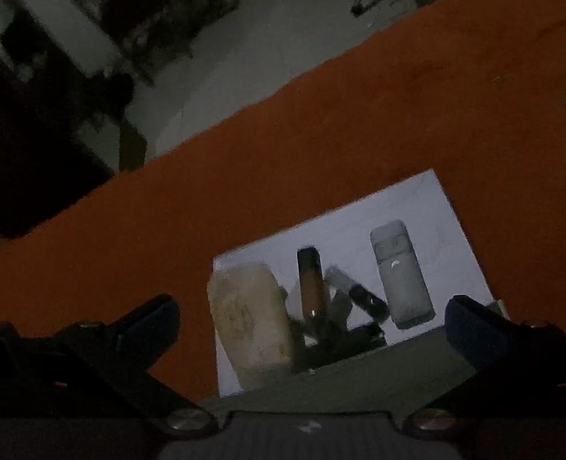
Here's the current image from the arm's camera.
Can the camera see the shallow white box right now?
Yes

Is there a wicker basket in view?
No

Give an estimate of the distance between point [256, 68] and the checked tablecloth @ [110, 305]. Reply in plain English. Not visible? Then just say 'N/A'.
N/A

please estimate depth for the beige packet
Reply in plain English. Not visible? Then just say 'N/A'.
Maybe 53.1 cm.

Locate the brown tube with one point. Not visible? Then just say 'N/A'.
[311, 288]

